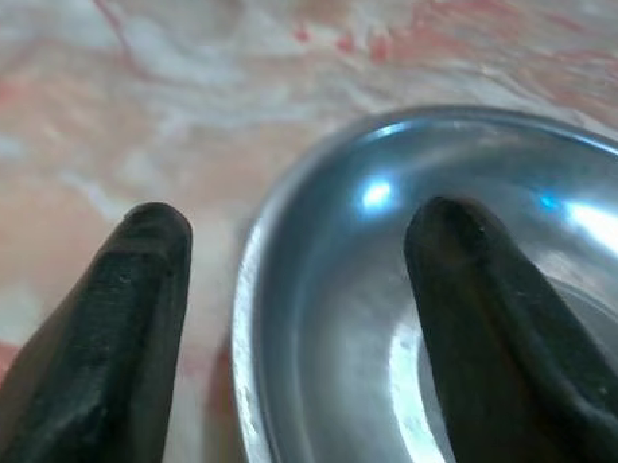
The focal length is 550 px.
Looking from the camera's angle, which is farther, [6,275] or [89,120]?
[89,120]

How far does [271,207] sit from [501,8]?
0.279m

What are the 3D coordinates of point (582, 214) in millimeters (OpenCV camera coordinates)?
(97, -6, 202)

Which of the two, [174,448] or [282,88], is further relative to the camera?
[282,88]

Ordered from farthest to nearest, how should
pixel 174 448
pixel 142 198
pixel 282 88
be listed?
1. pixel 282 88
2. pixel 142 198
3. pixel 174 448

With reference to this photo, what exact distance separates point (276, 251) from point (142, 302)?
75mm

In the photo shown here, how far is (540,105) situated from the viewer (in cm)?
27.7

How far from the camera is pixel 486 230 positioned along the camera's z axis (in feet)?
0.274

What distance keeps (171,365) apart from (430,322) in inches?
1.62

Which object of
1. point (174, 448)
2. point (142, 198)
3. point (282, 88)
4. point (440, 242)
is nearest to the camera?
point (440, 242)

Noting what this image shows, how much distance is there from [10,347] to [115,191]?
0.200 feet

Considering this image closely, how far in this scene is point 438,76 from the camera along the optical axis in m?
0.274

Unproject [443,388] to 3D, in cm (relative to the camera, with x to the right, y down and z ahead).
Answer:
(2.0, 2.3, 8.3)

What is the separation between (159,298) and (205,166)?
0.131 m

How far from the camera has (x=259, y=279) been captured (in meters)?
0.130

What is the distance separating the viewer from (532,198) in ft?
0.651

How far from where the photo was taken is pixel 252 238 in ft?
0.447

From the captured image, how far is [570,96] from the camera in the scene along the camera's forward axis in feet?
0.953

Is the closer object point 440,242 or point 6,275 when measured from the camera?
point 440,242

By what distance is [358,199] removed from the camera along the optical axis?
172mm

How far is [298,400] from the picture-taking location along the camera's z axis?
13.9 centimetres

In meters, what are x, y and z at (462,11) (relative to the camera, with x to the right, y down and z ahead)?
(0.094, -0.135, 0.333)

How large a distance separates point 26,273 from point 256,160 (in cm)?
8.9
